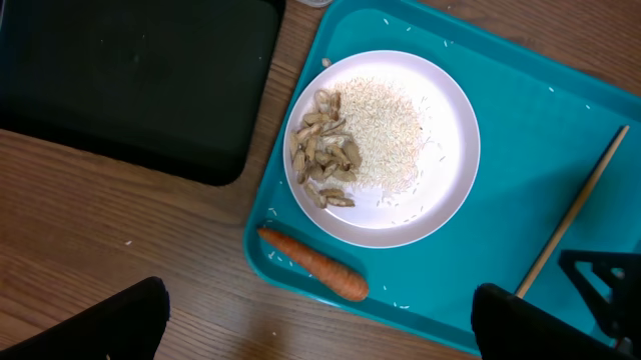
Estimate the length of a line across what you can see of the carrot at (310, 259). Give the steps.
Physical size ≈ 12.3 cm
Edge pixels: (263, 228), (366, 296)
Size in the image = √((366 - 263)² + (296 - 228)²) = 123 px
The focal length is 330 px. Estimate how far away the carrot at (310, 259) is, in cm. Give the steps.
Depth = focal length × physical size / size in the image = 330 × 12.3 / 123 = 33.0 cm
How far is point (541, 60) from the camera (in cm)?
30.7
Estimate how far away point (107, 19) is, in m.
0.303
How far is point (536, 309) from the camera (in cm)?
7.5
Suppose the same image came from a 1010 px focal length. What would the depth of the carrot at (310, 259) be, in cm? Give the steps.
Depth = focal length × physical size / size in the image = 1010 × 12.3 / 123 = 101.0 cm
